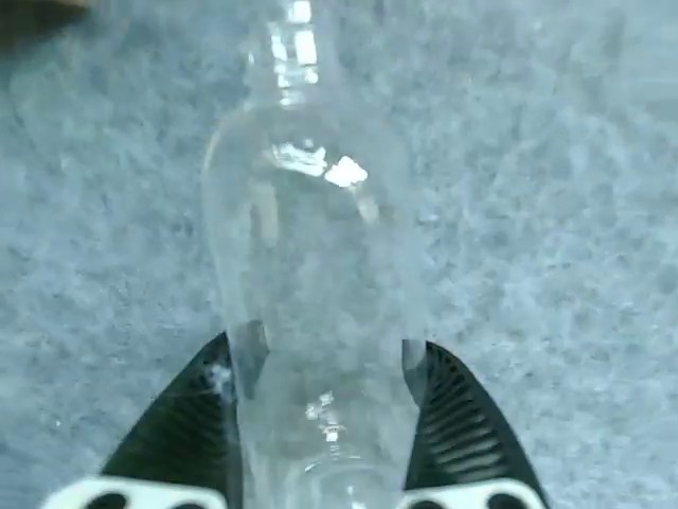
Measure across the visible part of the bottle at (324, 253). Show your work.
Actual size ≈ 5.4 cm
Endpoints: (216, 270), (417, 239)
Size in the image = √((417 − 216)² + (270 − 239)²) = 203 px
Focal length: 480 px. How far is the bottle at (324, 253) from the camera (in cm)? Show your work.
Depth = focal length × actual size / size in the image = 480 × 5.4 / 203 = 12.8 cm
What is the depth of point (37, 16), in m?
0.109
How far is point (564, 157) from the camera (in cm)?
12.2
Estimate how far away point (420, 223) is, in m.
0.125
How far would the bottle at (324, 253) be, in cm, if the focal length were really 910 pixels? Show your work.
Depth = focal length × actual size / size in the image = 910 × 5.4 / 203 = 24.2 cm
